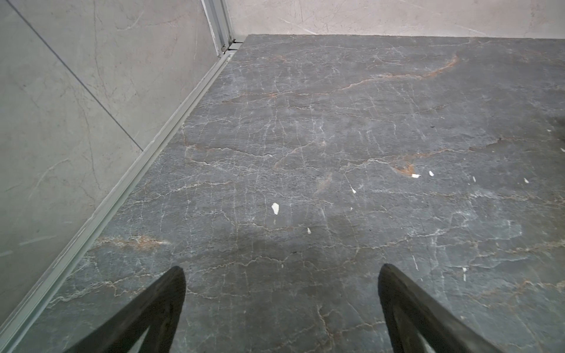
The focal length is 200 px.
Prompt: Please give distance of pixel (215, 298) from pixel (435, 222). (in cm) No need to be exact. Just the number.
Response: 17

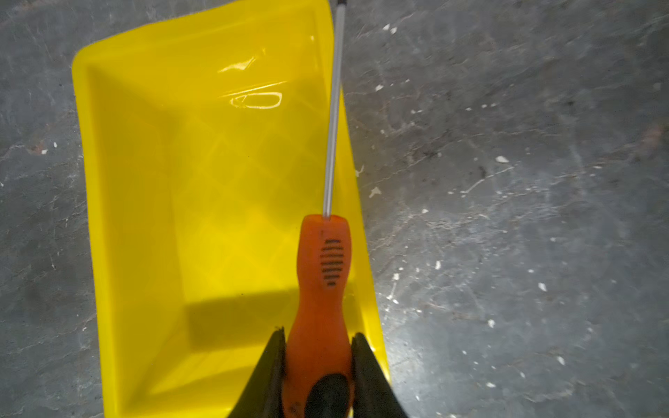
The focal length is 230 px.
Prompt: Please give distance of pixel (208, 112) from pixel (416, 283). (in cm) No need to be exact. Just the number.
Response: 24

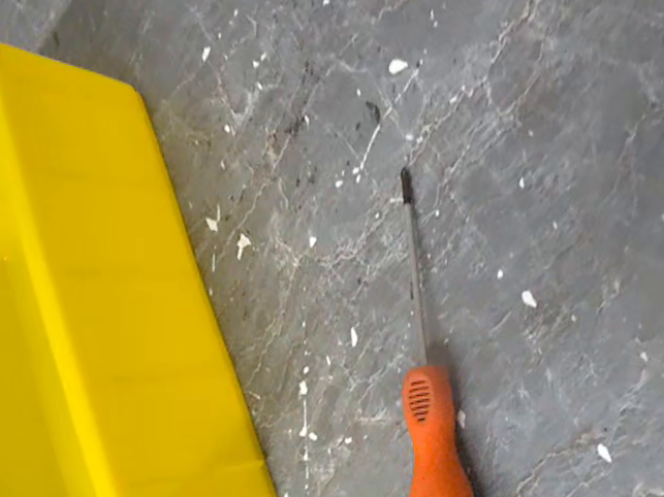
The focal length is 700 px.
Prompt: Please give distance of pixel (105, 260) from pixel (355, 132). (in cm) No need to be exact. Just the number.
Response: 12

